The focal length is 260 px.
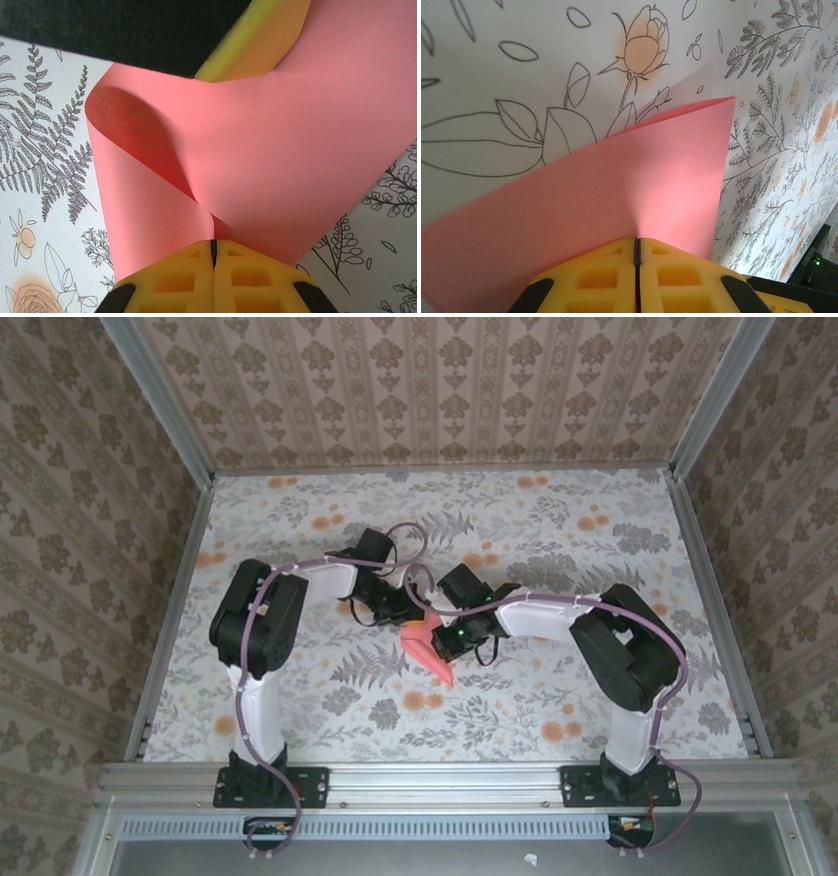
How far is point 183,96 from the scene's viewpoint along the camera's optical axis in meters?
0.092

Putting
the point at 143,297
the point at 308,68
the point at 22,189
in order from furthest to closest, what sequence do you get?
the point at 22,189
the point at 308,68
the point at 143,297

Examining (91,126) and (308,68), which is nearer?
(308,68)

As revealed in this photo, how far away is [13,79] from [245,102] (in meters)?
0.117

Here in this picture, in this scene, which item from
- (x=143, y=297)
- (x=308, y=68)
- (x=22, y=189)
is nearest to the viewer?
(x=143, y=297)

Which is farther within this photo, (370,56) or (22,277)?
(22,277)

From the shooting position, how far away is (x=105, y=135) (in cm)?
10.2

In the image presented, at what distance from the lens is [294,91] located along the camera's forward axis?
0.263 feet

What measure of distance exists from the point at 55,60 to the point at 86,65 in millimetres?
19

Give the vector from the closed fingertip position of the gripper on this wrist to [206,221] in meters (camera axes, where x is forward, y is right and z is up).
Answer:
(0.002, -0.003, 0.011)

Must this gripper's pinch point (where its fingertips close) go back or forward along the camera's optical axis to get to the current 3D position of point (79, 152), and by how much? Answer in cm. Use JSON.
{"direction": "forward", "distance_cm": 2.1}

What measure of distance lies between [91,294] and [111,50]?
0.121m

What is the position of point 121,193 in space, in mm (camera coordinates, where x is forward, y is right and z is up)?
(102, -36, -15)

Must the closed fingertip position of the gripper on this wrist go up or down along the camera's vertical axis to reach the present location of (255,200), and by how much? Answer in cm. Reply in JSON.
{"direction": "up", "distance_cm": 2.0}

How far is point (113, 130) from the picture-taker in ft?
0.332

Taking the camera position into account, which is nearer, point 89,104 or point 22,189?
point 89,104

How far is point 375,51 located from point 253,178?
52 mm

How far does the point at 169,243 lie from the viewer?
99 millimetres

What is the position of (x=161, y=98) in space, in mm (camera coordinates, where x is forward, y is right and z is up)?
(96, -19, 22)

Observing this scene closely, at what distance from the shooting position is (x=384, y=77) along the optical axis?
7.2cm

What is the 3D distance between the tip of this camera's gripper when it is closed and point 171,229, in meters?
0.019

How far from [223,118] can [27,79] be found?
10.1 cm

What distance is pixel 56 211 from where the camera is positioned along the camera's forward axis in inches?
4.83

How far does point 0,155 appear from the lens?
13.3 cm

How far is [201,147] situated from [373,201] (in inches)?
2.29

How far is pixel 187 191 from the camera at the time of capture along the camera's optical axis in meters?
0.097

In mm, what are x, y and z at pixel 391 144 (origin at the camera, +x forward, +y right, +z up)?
(73, 53, 3)
